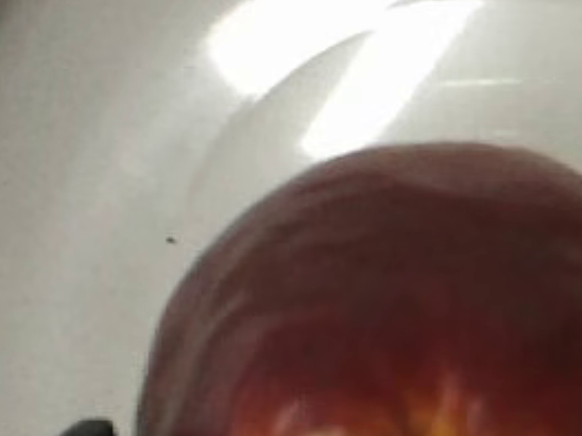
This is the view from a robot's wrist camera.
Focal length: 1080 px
range to the spot at <554, 408> (cm) = 9.5
the spot at <237, 348> z distance from camera (cm) = 10.5
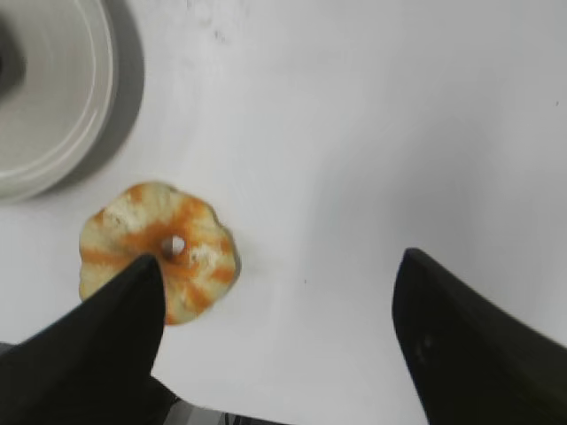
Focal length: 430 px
range to the spot at <417, 157> (cm) = 30.6
the spot at <169, 35> z distance from camera (cm) = 30.4
